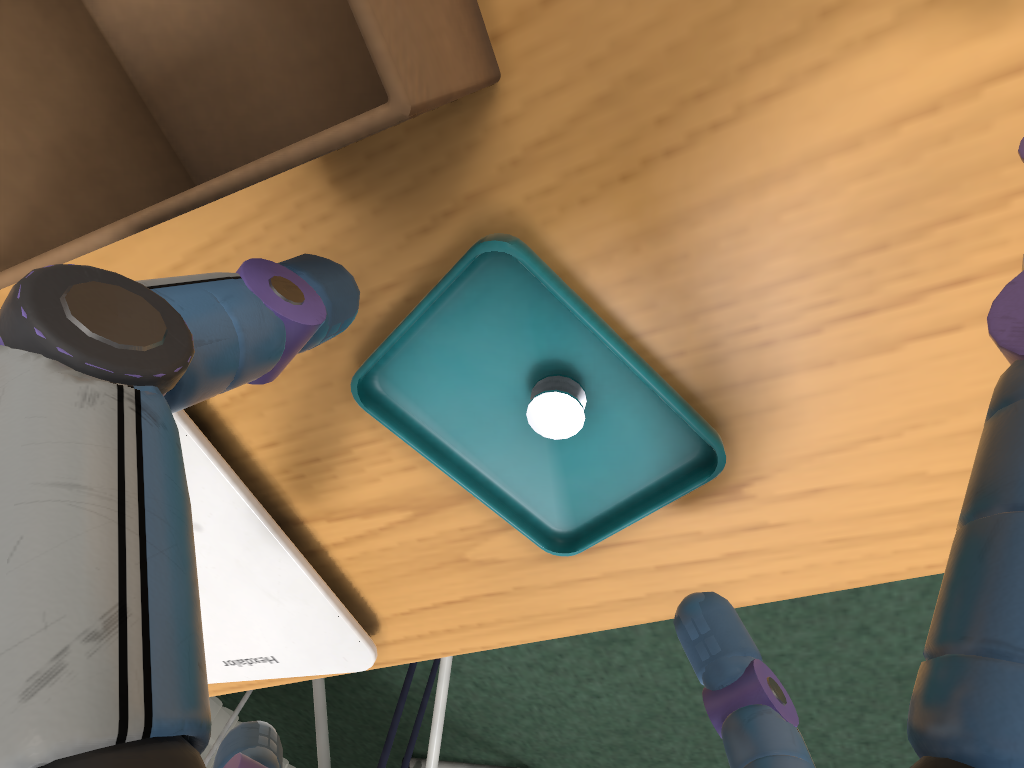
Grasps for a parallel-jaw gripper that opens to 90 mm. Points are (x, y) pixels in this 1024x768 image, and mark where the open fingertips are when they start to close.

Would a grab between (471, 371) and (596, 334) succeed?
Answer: No

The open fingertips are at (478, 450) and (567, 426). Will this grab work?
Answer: No

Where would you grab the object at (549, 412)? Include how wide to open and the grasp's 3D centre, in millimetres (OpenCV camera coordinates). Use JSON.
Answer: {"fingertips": [[501, 391], [614, 410]], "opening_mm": 41, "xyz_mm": [17, 6, 198]}

